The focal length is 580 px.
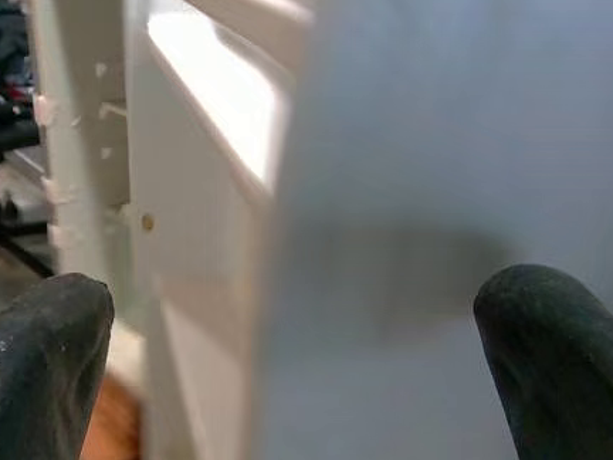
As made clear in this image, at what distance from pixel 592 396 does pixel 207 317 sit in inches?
15.23

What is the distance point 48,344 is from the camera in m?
0.070

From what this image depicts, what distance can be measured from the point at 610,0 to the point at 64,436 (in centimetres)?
10.1

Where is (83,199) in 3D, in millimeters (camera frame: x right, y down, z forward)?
(-338, -47, 851)

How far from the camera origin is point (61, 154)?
2.642ft

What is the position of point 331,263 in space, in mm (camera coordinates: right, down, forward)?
(4, 6, 105)

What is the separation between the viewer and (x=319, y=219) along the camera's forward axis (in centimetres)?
10.1

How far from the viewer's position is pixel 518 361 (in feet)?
0.286

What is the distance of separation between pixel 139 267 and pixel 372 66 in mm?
425

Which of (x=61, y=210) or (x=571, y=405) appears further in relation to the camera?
(x=61, y=210)

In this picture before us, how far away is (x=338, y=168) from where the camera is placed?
0.098m

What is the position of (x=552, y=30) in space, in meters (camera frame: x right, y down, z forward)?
(0.037, -0.030, 0.093)

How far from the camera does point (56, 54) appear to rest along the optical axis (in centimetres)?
75.3

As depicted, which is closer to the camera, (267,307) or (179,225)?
(267,307)

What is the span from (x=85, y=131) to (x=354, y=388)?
79.2 cm

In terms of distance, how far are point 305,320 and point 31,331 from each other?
5.4cm

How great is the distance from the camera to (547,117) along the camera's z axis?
3.93 inches

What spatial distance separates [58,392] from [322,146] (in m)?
0.055

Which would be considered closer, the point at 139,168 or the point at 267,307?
the point at 267,307

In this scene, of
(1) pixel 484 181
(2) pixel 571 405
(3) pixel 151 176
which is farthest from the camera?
(3) pixel 151 176

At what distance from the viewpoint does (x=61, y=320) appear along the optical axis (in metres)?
0.077

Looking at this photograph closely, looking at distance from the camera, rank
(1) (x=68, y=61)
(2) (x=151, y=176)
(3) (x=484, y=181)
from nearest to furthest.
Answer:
(3) (x=484, y=181)
(2) (x=151, y=176)
(1) (x=68, y=61)

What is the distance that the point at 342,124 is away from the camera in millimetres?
95
